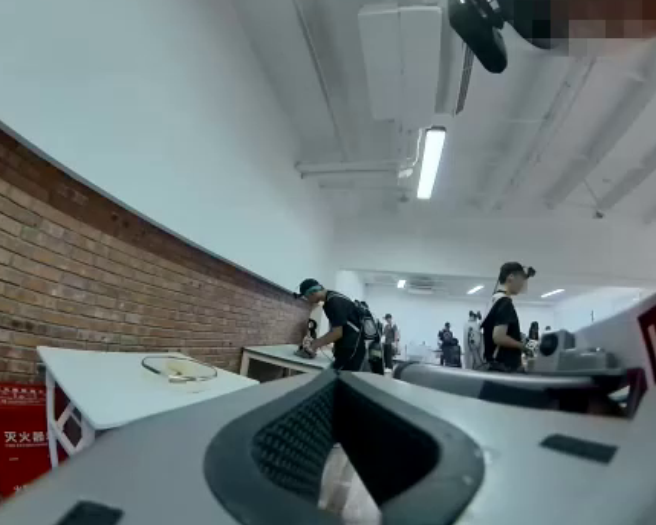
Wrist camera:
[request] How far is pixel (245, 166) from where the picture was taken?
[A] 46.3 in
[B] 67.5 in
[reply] [B] 67.5 in
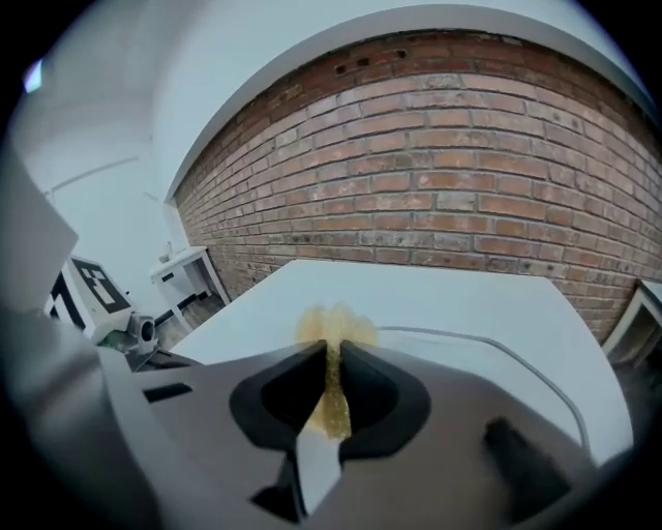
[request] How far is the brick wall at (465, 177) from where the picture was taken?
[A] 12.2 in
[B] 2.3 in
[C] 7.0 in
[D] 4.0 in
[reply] [A] 12.2 in
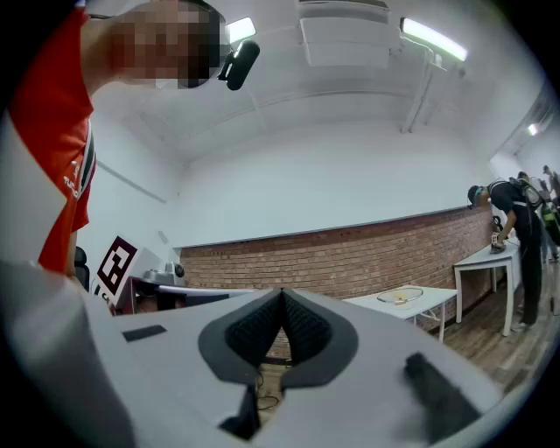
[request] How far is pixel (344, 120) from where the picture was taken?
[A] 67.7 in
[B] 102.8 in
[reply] [A] 67.7 in
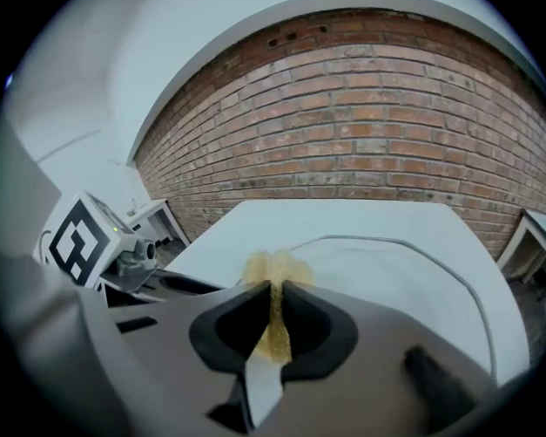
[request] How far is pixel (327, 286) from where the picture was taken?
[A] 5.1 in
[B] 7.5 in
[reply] [B] 7.5 in
